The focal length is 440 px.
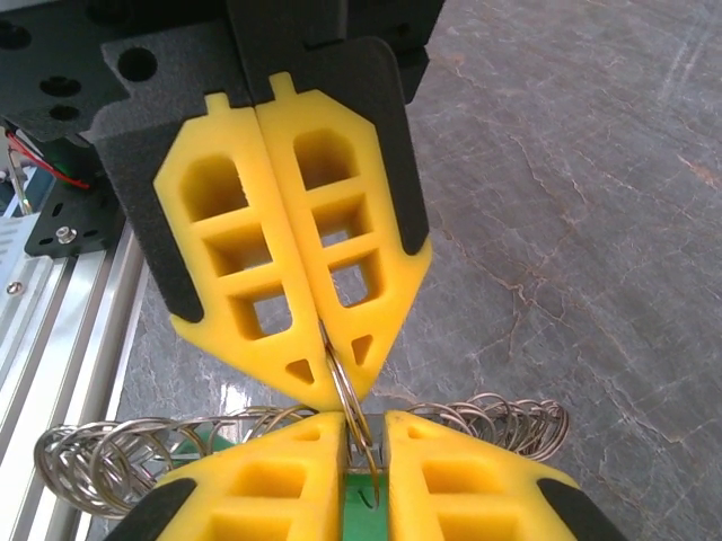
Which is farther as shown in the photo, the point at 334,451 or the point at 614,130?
the point at 614,130

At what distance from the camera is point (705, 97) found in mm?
348

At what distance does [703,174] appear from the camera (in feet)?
0.984

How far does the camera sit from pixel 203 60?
75mm

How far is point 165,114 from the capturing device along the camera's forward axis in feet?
0.245

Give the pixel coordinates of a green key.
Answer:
[367,500]

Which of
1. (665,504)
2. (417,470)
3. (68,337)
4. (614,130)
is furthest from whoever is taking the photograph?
(614,130)

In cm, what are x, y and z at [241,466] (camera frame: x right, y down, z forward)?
(-1.9, 3.1, 6.9)

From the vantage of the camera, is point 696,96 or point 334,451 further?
point 696,96

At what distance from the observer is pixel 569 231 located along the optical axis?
28.5 cm

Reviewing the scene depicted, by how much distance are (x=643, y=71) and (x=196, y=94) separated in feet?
1.414

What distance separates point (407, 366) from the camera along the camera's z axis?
243 millimetres

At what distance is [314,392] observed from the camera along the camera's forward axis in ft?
0.296

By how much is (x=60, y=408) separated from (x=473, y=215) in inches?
11.18

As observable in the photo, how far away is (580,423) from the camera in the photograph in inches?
8.39

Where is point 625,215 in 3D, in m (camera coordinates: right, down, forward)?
(0.170, -0.033, 0.287)

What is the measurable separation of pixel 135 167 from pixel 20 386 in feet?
0.906

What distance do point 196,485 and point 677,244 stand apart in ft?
0.989
